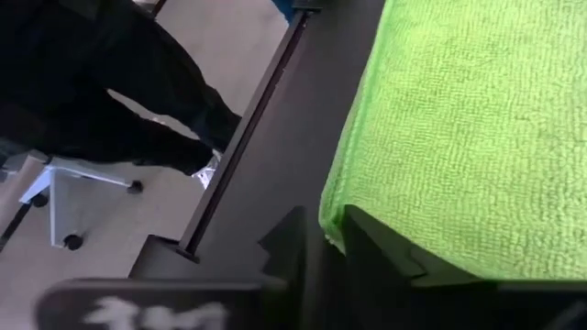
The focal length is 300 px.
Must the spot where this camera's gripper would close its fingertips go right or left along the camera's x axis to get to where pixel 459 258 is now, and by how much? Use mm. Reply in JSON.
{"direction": "right", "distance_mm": 52}

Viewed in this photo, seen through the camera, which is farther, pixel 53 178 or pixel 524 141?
pixel 53 178

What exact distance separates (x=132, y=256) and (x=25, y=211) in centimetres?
82.4

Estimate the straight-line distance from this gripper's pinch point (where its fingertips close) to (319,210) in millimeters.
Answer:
30

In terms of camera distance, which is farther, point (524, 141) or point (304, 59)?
point (304, 59)

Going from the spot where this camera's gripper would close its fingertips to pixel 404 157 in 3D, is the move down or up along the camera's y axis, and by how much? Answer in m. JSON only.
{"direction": "up", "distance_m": 0.023}

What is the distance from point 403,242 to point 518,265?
0.205ft

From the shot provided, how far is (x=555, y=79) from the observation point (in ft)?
0.402

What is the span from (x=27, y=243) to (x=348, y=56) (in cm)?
186.8

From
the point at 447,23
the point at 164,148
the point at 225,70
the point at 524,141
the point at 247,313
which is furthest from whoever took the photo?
the point at 225,70

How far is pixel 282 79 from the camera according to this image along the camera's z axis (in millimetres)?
179

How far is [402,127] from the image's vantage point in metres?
0.139

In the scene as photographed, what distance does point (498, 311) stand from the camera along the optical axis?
0.036 m

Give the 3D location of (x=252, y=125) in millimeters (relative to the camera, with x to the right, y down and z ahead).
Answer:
(-24, -24, 175)

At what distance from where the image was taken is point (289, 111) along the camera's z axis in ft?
0.555

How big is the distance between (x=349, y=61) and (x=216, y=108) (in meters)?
0.754

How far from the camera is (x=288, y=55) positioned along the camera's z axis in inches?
7.28

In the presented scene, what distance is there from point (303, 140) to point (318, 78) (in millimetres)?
40

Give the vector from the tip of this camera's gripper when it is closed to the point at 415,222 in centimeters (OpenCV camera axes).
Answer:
(3.9, 0.4, 1.2)

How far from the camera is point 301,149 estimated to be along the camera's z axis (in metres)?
0.157

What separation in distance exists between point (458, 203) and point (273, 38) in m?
1.334

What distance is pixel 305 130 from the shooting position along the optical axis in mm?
161

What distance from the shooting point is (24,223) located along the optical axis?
58.53 inches

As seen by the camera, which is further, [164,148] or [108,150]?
[164,148]

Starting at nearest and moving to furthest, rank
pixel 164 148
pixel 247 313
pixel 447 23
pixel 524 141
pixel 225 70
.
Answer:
pixel 247 313, pixel 524 141, pixel 447 23, pixel 164 148, pixel 225 70

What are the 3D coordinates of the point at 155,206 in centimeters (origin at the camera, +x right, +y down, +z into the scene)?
(-58.2, 16.8, 124.2)

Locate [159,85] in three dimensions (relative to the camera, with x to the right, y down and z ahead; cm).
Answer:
(-31.7, -19.0, 69.4)
